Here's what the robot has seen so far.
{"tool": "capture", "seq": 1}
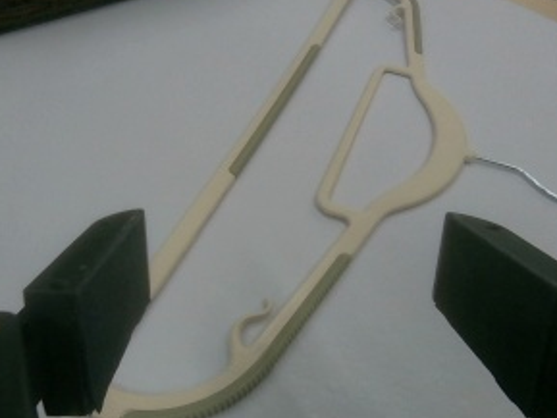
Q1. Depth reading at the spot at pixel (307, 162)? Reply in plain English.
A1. The spot at pixel (307, 162) sits about 9.8 inches away.

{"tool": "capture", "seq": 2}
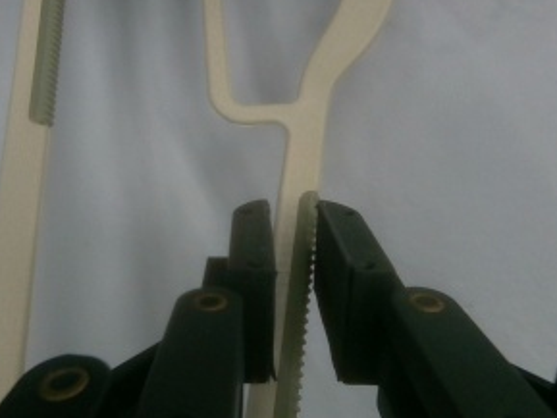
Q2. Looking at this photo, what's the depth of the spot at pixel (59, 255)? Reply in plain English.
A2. Roughly 6.0 inches from the viewpoint.

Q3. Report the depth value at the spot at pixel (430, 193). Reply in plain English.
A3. About 6.8 inches.

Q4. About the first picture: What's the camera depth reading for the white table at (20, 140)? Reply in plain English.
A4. 9.8 inches.

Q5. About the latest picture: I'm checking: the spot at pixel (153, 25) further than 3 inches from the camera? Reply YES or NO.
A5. YES

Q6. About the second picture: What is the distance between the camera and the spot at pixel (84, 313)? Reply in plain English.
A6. Estimated at 5.9 inches.

